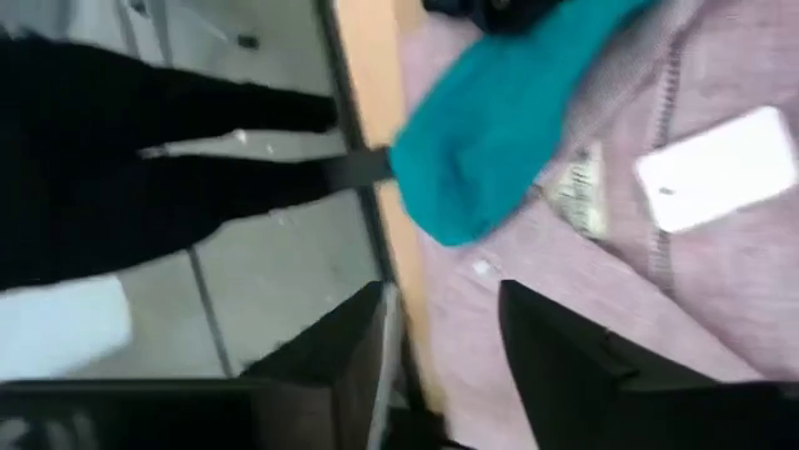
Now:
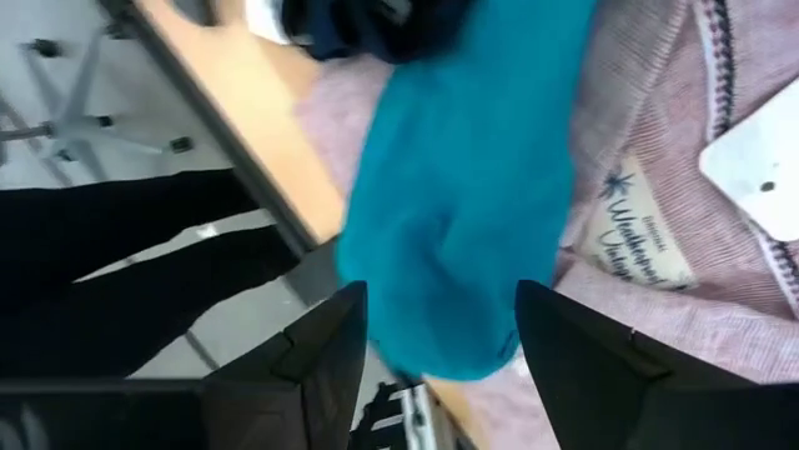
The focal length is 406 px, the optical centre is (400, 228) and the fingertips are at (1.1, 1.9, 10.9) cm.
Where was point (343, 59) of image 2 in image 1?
[449, 16]
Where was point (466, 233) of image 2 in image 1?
[481, 153]
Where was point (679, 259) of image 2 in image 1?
[602, 221]
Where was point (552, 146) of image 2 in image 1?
[554, 116]
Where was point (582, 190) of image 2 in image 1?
[560, 153]
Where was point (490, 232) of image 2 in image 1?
[496, 153]
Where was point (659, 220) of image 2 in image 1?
[601, 191]
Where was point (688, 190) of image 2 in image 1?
[622, 178]
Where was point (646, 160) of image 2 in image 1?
[605, 148]
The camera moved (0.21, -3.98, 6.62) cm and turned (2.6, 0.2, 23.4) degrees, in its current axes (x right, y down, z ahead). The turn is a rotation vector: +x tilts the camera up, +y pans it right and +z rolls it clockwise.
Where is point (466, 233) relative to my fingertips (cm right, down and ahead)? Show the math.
Same point in image 1: (481, 153)
Lens distortion: small
Without the rotation = (481, 153) rotated by (-2.6, -0.2, -23.4) degrees = (446, 146)
Parallax in y = 146 − 233 = -87 px
Pixels from centre = 146 − 228 = -82 px
Depth = (focal length × move down − pixels from centre × move ahead) / parallax = (406 × (-3.98) − (-82) × 6.62) / (-87) = (-1615.88 − (-542.84)) / (-87) = -1073.04 / (-87) = 12.3 cm
Right of the camera = (x − centre x) × depth / focal length = (466 − 400) × 12.3 / 406 = 2.0 cm
Down from the camera = (y − centre y) × depth / focal length = (233 − 228) × 12.3 / 406 = 0.2 cm
From the fingertips = (right, down, depth) − fingertips = (2.0, 0.2, 12.3) − (1.1, 1.9, 10.9) = (0.9, -1.7, 1.4) cm
Is that point where the fingertips would close? no
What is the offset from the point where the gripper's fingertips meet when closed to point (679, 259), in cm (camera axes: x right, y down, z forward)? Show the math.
Same point in image 1: (602, 221)
Lens distortion: small
Without the rotation = (602, 221) rotated by (-2.6, -0.2, -23.4) degrees = (584, 160)
Parallax in y = 160 − 259 = -99 px
Pixels from centre = 160 − 228 = -68 px
Depth = (focal length × move down − pixels from centre × move ahead) / parallax = (406 × (-3.98) − (-68) × 6.62) / (-99) = (-1615.88 − (-450.16)) / (-99) = -1165.72 / (-99) = 11.8 cm
Right of the camera = (x − centre x) × depth / focal length = (679 − 400) × 11.8 / 406 = 8.1 cm
Down from the camera = (y − centre y) × depth / focal length = (259 − 228) × 11.8 / 406 = 0.9 cm
From the fingertips = (right, down, depth) − fingertips = (8.1, 0.9, 11.8) − (1.1, 1.9, 10.9) = (7.0, -1.0, 0.9) cm
Is that point where the fingertips would close? no
